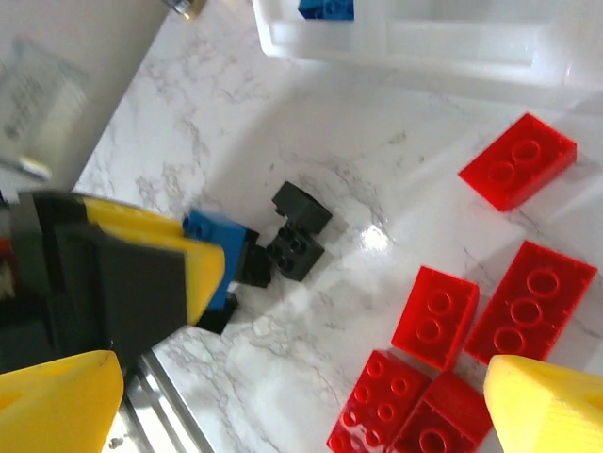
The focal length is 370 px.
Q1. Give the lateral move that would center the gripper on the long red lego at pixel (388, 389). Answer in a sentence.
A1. Compared with the fingertips, the long red lego at pixel (388, 389) sits off to the side by 1.8in right.

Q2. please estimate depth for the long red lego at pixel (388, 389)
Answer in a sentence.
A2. Relative to the camera, the long red lego at pixel (388, 389) sits at a depth of 8.0in.

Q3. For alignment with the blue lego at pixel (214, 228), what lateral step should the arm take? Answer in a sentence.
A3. The off-center distance of the blue lego at pixel (214, 228) from the gripper centerline is 1.9in left.

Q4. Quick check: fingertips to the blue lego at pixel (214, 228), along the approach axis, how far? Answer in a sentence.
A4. The forward offset of the blue lego at pixel (214, 228) from the gripper's fingertips along the gripper's axis is 4.4in.

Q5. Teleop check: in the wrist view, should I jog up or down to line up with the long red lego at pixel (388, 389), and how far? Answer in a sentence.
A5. According to the wrist camera, the long red lego at pixel (388, 389) sits relative to the claw's center line at 3.6in down.

